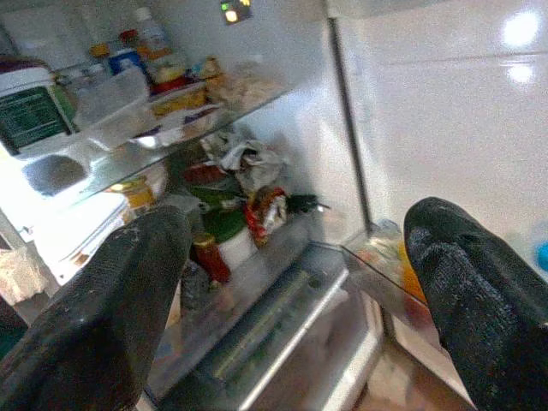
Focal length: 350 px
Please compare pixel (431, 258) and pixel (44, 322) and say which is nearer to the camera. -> pixel (44, 322)
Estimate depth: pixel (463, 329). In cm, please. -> 7 cm
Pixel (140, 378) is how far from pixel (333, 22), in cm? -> 56 cm
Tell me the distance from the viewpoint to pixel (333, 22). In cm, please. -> 53 cm
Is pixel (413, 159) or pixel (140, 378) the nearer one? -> pixel (140, 378)
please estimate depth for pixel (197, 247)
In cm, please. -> 62 cm
